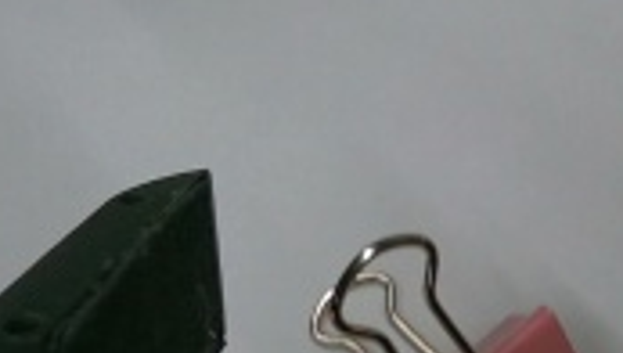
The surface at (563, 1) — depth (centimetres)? 18.6 centimetres
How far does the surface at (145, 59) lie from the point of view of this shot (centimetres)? 19.8 centimetres
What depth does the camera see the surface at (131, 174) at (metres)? 0.180 metres
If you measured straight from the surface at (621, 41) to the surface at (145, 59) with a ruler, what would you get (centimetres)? 11.4 centimetres
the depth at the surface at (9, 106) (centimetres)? 19.7 centimetres
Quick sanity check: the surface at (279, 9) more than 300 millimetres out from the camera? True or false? False
